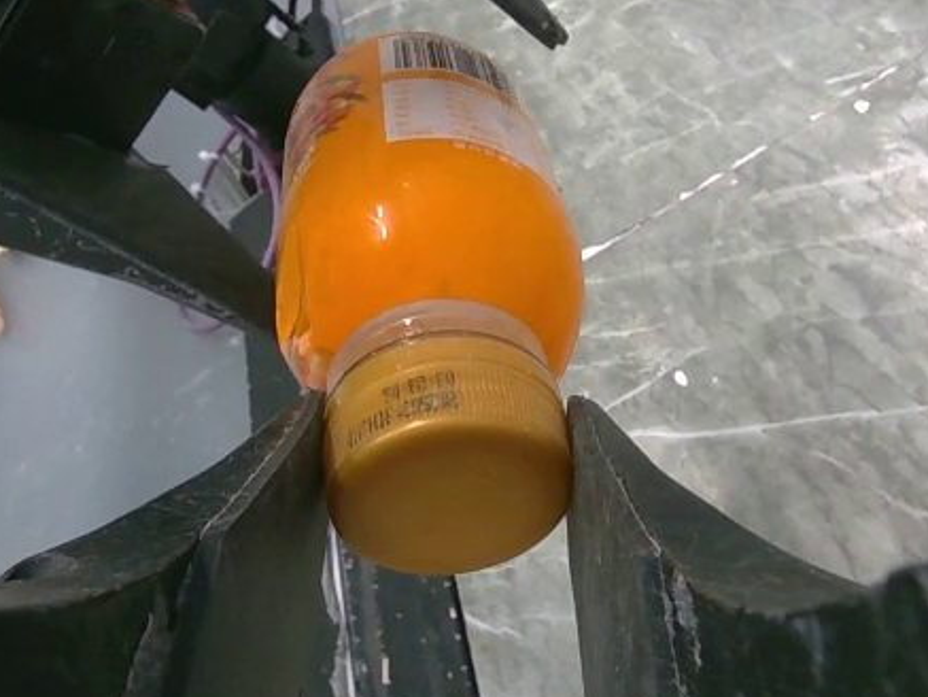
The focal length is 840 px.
Counting only the direction the gripper points, the bottle near [427, 285] is ahead of the jaw tips by 1.3 cm.
For the fingers to line up with the bottle near [427, 285], the hand should shift 0.3 cm left.
